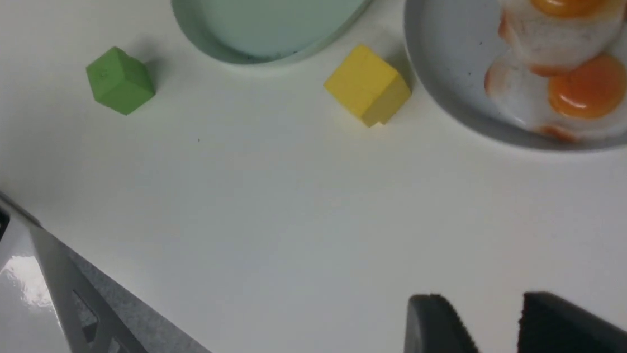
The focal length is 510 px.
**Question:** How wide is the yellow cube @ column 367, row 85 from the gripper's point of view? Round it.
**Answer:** around 5 cm

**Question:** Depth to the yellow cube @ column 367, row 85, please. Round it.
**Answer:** around 30 cm

